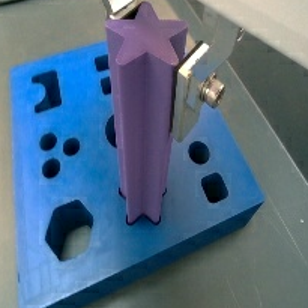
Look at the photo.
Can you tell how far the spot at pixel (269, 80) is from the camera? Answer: 32.6 centimetres
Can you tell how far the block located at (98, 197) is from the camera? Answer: 22.2 centimetres
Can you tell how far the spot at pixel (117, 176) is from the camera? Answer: 23.3 centimetres
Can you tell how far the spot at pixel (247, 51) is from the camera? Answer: 35.2 centimetres
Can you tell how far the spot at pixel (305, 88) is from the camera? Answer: 28.4 centimetres
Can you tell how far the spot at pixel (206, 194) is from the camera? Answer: 26.6 centimetres
